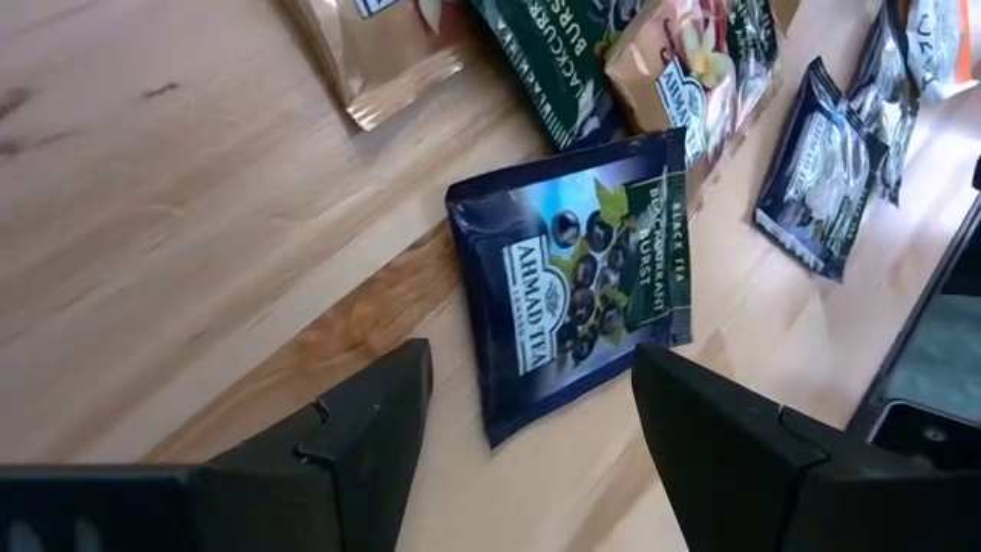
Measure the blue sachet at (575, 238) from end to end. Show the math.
Physical size ~ 6.0 cm
Edges: (561, 155), (600, 384)
Size in pixels = sqrt((600 - 561)**2 + (384 - 155)**2) = 232 px
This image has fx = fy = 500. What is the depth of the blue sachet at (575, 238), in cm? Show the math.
Distance from the camera = focal length * physical size / size in pixels = 500 * 6.0 / 232 = 12.9 cm
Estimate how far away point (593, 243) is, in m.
0.120
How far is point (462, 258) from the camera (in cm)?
10.5
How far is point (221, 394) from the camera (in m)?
0.084
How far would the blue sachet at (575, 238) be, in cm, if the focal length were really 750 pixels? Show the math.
Distance from the camera = focal length * physical size / size in pixels = 750 * 6.0 / 232 = 19.4 cm
